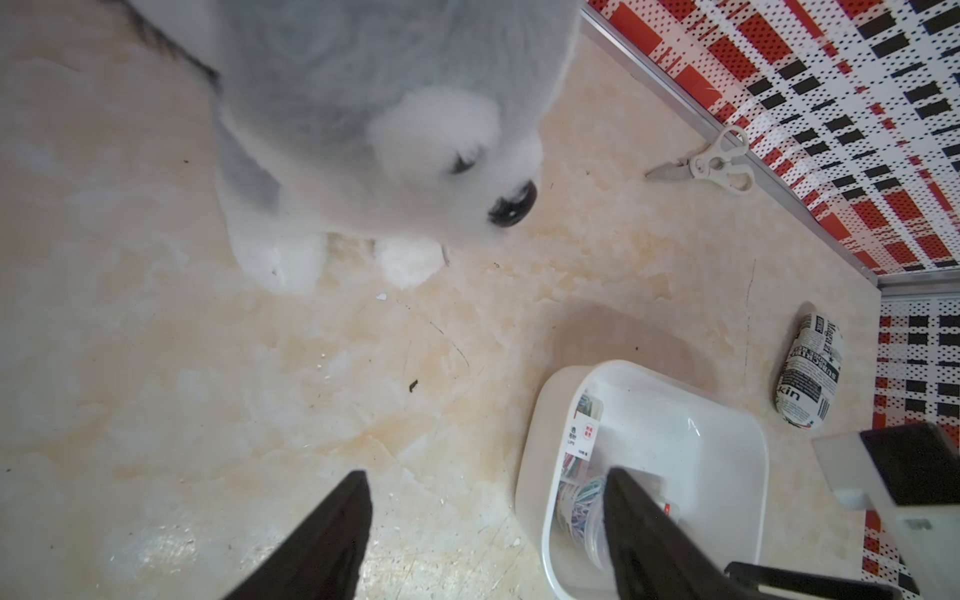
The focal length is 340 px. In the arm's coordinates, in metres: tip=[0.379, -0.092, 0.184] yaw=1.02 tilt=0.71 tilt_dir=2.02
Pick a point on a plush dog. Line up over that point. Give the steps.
Plush dog: pixel (363, 103)
Going straight down, the gripper lands at: (388, 394)
Offset right in the picture ~ -0.037 m
Offset up in the picture ~ 0.084 m
Picture right, in the arm's axes = (cos(yaw), sin(yaw)) = (cos(1.02), sin(1.02)) = (0.523, 0.852)
Picture up, in the arm's axes = (-sin(yaw), cos(yaw)) = (-0.852, 0.523)
Move = offset right * picture right + offset up * picture up = -0.037 * (0.523, 0.852) + 0.084 * (-0.852, 0.523) = (-0.091, 0.012) m
Goal = tip + move = (0.379, -0.092) + (-0.091, 0.012) = (0.288, -0.080) m
Length of the move = sqrt((-0.091)**2 + 0.012**2) = 0.092 m
Lined up to begin with (within 0.02 m)? 0.092 >= 0.02, so no
